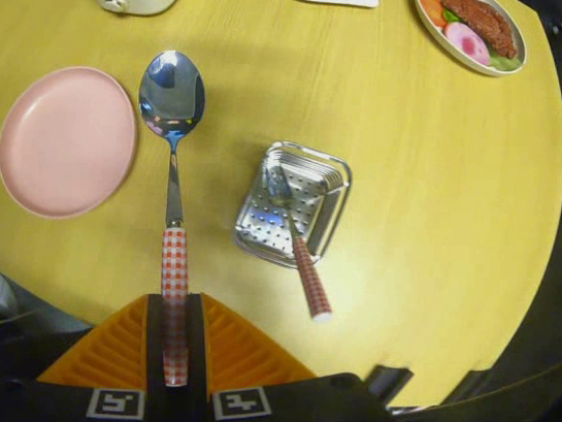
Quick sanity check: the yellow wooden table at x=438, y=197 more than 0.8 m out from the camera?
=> Nope
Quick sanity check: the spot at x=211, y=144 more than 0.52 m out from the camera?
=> Nope
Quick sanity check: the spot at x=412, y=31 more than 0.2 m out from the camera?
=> Yep
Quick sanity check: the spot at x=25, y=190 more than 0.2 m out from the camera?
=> Yep
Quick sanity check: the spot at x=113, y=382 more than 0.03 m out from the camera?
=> Yep
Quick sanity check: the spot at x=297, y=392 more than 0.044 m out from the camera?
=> Yep
